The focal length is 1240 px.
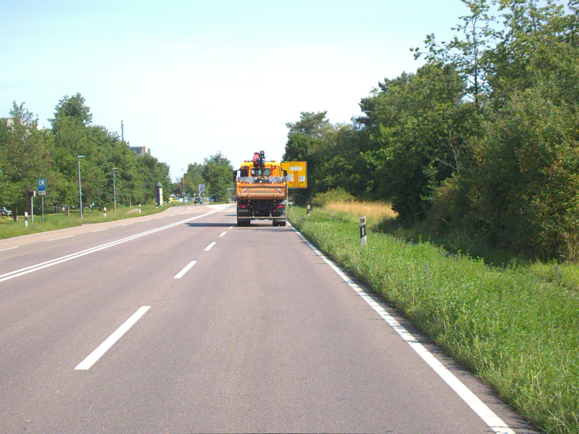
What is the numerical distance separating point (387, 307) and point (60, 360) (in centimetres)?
630

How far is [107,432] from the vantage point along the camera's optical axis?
795 centimetres

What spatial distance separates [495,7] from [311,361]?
43.9 meters

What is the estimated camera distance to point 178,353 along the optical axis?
39.2 ft

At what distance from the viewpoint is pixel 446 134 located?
49.9 meters

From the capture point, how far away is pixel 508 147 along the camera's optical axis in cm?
3295

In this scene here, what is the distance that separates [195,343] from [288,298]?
5771 millimetres

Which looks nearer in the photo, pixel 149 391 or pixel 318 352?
pixel 149 391

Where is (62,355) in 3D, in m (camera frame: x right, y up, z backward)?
(-2.15, -1.30, -11.70)

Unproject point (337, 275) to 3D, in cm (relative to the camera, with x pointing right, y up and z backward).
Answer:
(92, -110, -2375)

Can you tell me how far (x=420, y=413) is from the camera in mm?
8729

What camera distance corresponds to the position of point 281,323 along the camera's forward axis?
14.6 m

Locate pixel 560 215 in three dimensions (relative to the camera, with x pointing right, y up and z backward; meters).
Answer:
(5.61, 0.03, -25.82)

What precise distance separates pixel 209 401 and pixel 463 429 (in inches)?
79.3

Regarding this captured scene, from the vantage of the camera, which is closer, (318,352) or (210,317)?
(318,352)

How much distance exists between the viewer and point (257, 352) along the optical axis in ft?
39.4

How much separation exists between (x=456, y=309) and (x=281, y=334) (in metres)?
1.93

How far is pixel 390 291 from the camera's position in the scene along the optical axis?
18.4 meters

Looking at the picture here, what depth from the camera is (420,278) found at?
16.6 m

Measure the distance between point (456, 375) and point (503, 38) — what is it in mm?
45332

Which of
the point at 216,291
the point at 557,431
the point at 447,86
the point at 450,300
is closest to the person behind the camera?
the point at 557,431

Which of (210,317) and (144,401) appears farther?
(210,317)

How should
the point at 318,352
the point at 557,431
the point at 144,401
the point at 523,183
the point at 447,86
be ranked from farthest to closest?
the point at 447,86
the point at 523,183
the point at 318,352
the point at 144,401
the point at 557,431
